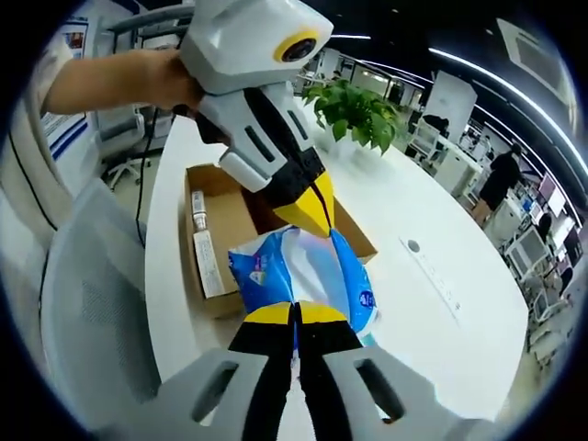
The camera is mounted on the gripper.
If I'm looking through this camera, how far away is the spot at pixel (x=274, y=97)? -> roughly 12.2 centimetres
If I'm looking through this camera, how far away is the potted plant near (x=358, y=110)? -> roughly 53.5 centimetres
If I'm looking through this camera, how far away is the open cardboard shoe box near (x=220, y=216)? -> roughly 39.3 centimetres
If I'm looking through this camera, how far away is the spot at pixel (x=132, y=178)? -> roughly 148.8 centimetres
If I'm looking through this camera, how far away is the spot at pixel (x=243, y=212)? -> roughly 41.2 centimetres
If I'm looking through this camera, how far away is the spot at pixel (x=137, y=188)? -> roughly 141.7 centimetres
